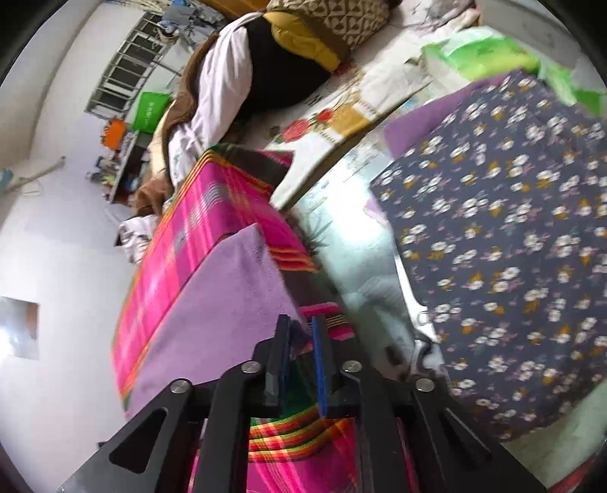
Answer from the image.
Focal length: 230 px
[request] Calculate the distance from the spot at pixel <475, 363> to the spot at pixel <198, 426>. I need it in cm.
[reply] 15.8 cm
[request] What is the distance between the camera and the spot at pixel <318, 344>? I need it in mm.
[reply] 94 mm
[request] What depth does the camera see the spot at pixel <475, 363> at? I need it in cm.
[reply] 11.1 cm
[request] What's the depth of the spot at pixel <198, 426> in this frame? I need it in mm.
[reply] 59 mm
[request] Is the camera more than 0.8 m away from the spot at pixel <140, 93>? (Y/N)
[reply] Y
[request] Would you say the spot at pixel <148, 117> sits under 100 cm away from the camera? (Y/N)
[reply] N
